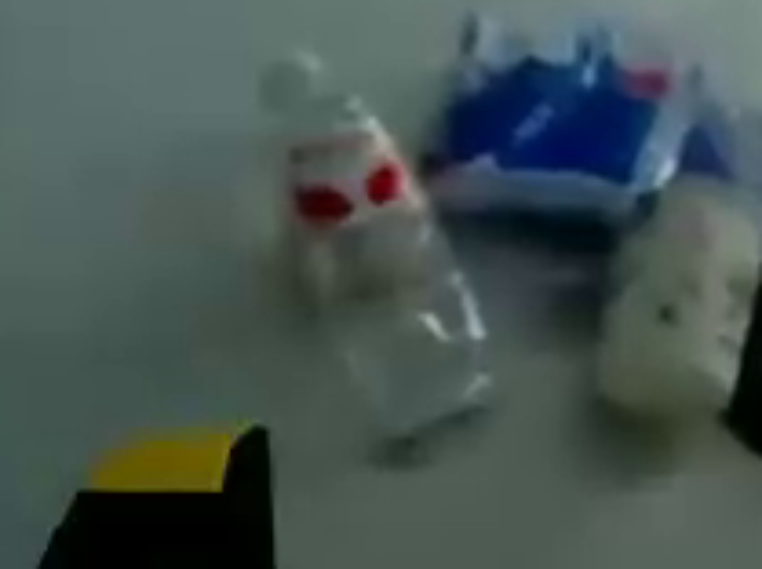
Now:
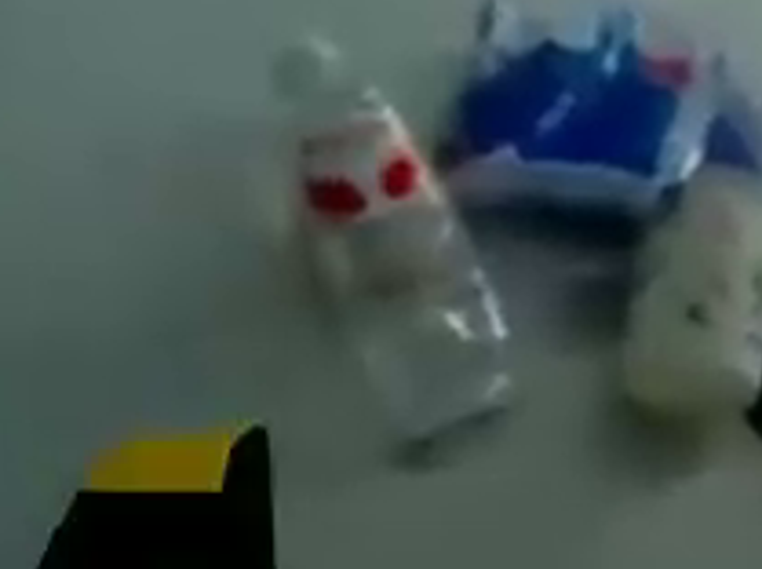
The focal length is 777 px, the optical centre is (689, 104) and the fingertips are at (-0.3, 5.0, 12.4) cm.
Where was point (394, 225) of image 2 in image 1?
[375, 230]
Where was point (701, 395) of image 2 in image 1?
[673, 397]
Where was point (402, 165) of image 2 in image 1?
[387, 173]
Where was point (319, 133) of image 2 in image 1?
[306, 142]
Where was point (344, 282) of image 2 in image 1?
[327, 286]
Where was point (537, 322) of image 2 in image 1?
[515, 325]
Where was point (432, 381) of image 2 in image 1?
[411, 381]
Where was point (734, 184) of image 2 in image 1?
[708, 191]
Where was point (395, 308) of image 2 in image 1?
[375, 311]
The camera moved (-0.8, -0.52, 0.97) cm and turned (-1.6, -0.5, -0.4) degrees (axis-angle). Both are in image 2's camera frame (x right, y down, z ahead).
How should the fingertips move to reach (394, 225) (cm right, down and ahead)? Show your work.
In image 1: (375, 230)
Lens distortion: noticeable, but triangulation still works here
Without the rotation = (375, 230) rotated by (1.6, 0.5, 0.4) degrees = (383, 205)
Disparity in y = 205 - 225 = -20 px
Pixels from centre = 205 - 104 = 101 px
Depth = (focal length * move down - pixels from centre * move ahead) / disparity = (777 * (-0.52) - 101 * 0.97) / (-20) = (-404.04 - 97.97) / (-20) = -502.01 / (-20) = 25.1 cm
Right of the camera: about -10.2 cm
Down from the camera: about 4.2 cm
From the fingertips = (right, down, depth) - fingertips = (-10.2, 4.2, 25.1) - (-0.3, 5.0, 12.4) = (-9.9, -0.8, 12.7) cm
Between the fingers? no
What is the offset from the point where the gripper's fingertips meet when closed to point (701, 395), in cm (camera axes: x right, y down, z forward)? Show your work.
In image 1: (673, 397)
Lens distortion: small
Without the rotation = (673, 397) rotated by (1.6, 0.5, 0.4) degrees = (678, 372)
Disparity in x = 678 - 701 = -23 px
Pixels from centre = 678 - 689 = -11 px
Depth = (focal length * move right - pixels from centre * move ahead) / disparity = (777 * (-0.8) - (-11) * 0.97) / (-23) = (-621.6 - (-10.67)) / (-23) = -610.93 / (-23) = 26.6 cm
Right of the camera: about 0.5 cm
Down from the camera: about 10.5 cm
From the fingertips = (right, down, depth) - fingertips = (0.5, 10.5, 26.6) - (-0.3, 5.0, 12.4) = (0.8, 5.5, 14.2) cm
Between the fingers? no
